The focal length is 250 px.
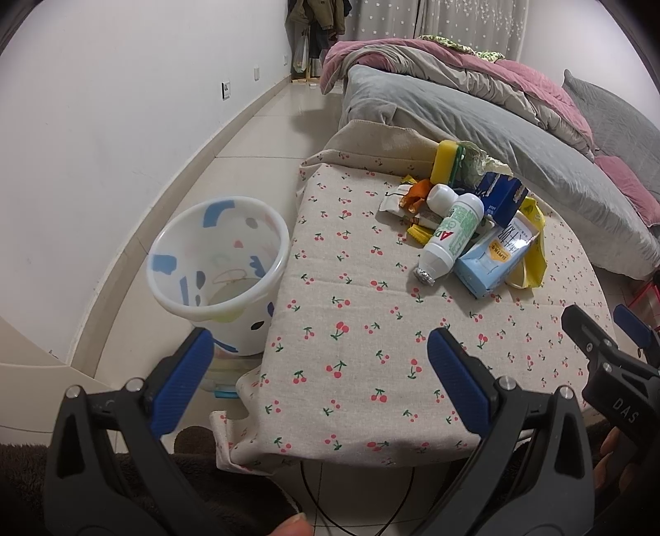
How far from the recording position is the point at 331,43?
1.874 m

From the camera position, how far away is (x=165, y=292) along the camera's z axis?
0.279 m

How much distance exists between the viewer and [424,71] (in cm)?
79.5

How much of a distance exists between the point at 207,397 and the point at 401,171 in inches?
22.14

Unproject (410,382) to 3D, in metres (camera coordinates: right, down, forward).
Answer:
(0.078, 0.106, 0.191)

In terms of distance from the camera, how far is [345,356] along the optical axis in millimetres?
204

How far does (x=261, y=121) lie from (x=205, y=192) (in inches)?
30.04

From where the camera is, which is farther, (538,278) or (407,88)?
(407,88)

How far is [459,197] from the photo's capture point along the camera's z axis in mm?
252

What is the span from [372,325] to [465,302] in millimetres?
114

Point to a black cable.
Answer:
[401, 511]

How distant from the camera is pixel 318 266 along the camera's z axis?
0.264 metres

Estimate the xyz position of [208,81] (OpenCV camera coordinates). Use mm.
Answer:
(-473, -759, 810)

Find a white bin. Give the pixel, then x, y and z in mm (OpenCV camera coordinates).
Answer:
(219, 255), at (-171, -8, 409)

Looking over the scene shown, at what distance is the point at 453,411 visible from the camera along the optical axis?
0.171m

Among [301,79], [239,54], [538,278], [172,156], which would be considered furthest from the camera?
[301,79]

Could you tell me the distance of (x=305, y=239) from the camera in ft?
0.938

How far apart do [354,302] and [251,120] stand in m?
1.490

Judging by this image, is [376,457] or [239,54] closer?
[376,457]

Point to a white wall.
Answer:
[103, 123]
